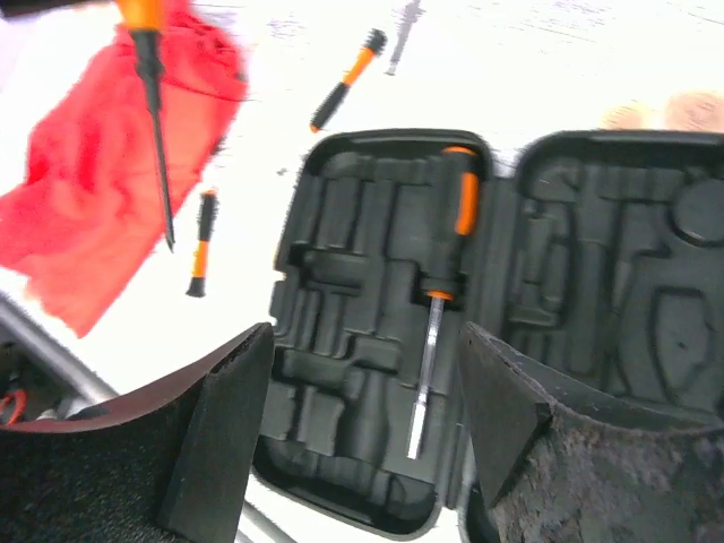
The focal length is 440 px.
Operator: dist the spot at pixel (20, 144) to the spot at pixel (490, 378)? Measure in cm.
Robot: 64.2 cm
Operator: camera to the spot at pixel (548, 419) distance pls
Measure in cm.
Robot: 7.5 cm
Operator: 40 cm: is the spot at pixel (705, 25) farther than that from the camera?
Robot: nope
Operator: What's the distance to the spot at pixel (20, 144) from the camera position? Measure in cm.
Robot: 53.0 cm
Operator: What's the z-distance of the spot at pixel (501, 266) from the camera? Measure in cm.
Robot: 26.5 cm
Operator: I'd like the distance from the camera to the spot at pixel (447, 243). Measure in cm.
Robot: 27.5 cm
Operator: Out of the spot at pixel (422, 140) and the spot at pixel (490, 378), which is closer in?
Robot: the spot at pixel (490, 378)
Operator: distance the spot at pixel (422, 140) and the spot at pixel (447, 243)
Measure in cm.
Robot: 7.4 cm
